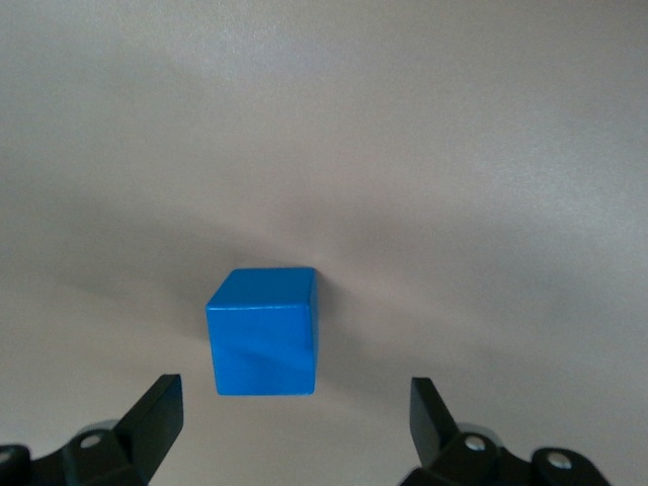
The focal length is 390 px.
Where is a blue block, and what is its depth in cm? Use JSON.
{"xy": [261, 313], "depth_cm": 18.1}
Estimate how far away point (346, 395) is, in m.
0.25
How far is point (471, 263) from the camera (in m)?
0.22
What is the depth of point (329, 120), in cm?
20.1
